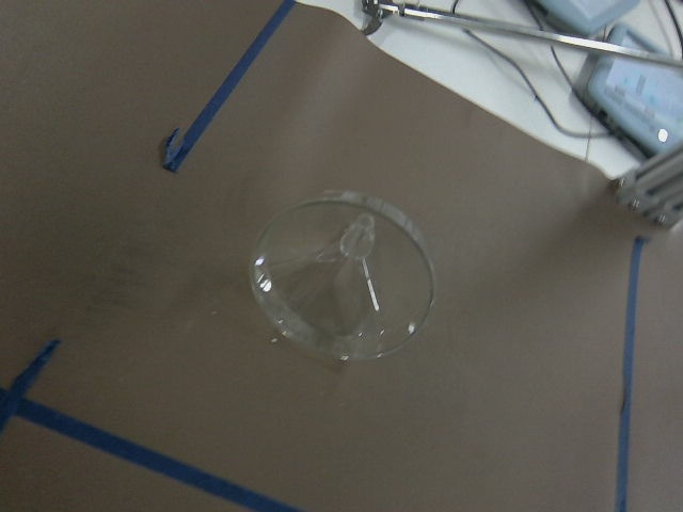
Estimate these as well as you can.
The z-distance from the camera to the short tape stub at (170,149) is 35.9 cm.
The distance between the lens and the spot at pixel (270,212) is 36.7 cm.
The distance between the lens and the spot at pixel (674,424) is 40.7 cm.
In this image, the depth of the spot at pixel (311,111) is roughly 41.5 cm.
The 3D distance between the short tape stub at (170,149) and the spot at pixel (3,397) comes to 18.9 cm.
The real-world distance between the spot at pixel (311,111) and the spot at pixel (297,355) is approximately 20.6 cm.
